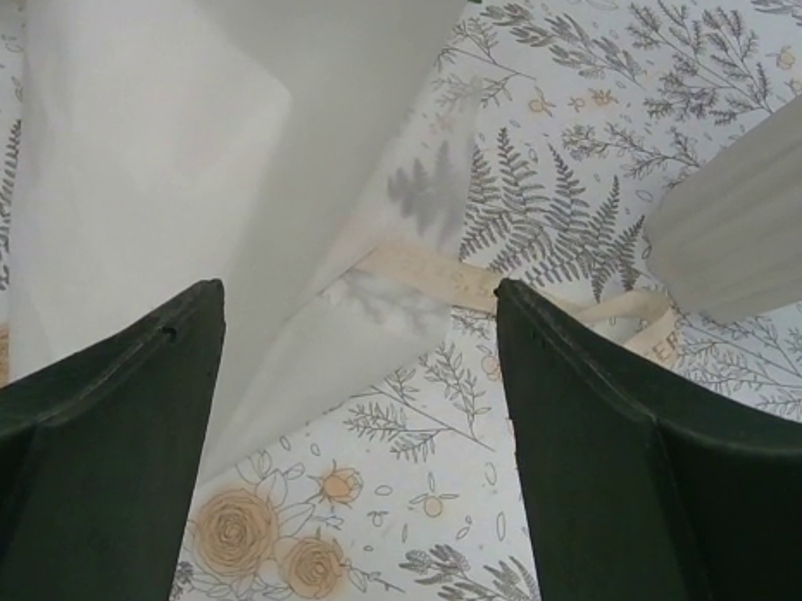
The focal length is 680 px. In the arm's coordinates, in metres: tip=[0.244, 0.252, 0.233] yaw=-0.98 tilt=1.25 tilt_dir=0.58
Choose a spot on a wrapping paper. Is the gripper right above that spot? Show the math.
Wrapping paper: pixel (799, 213)
Going straight down, the gripper lands at: (348, 398)
Gap right in the image ≈ 0.174 m
Gap up in the image ≈ 0.058 m
Image right, in the arm's axes = (cos(yaw), sin(yaw)) = (cos(-0.98), sin(-0.98)) = (0.557, -0.830)
Image up, in the arm's axes = (-sin(yaw), cos(yaw)) = (0.830, 0.557)
Move = gap right × image right + gap up × image up = 0.174 × (0.557, -0.830) + 0.058 × (0.830, 0.557) = (0.145, -0.112) m
New position = tip + move = (0.244, 0.252) + (0.145, -0.112) = (0.389, 0.140) m
Length of the move = √(0.145² + (-0.112)²) = 0.183 m
Lined up (within 0.02 m)? 0.183 ≥ 0.02, so no
